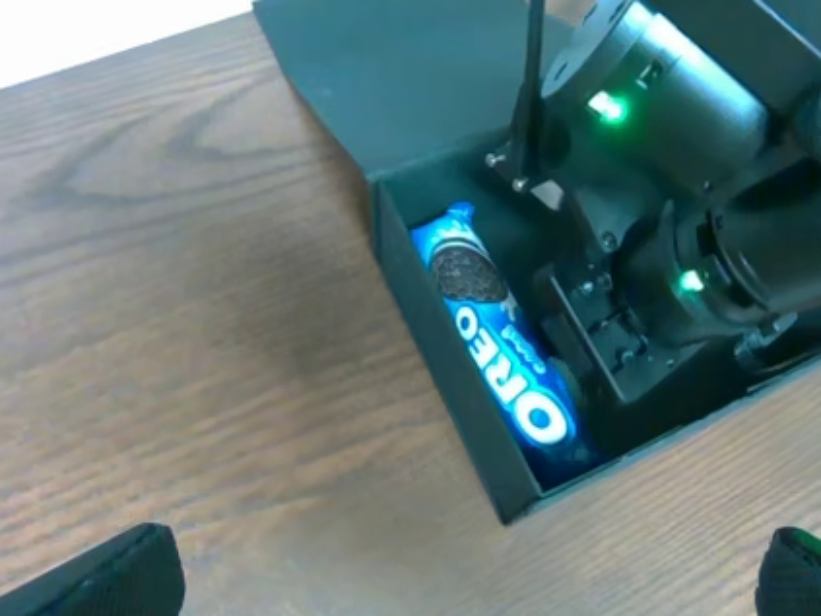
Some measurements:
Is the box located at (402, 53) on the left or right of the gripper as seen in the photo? left
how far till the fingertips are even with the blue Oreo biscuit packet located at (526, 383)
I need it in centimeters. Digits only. 21.0
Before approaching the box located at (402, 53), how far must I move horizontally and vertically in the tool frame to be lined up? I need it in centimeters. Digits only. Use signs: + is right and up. (-4.6, +5.5)
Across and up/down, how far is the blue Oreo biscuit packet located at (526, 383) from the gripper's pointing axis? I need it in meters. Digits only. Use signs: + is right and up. (+0.032, -0.093)
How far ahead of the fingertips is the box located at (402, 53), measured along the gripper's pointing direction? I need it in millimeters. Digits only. 434
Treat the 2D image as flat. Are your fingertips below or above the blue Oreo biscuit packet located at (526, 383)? below
